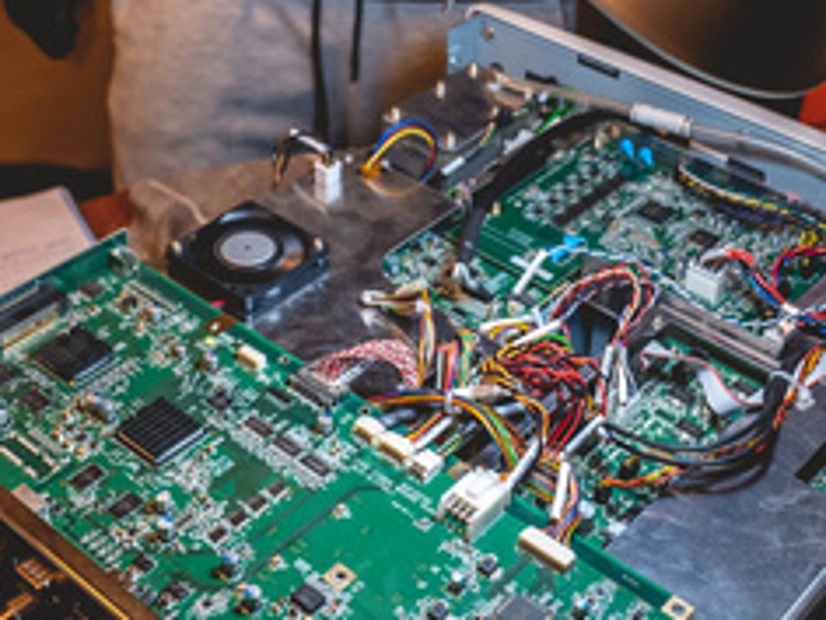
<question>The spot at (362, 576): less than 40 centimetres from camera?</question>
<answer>No</answer>
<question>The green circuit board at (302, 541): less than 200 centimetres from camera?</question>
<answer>Yes</answer>
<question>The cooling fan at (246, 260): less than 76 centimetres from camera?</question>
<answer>No</answer>
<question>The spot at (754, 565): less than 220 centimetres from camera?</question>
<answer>Yes</answer>
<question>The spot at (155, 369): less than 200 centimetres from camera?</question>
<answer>Yes</answer>
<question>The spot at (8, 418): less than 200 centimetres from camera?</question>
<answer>Yes</answer>
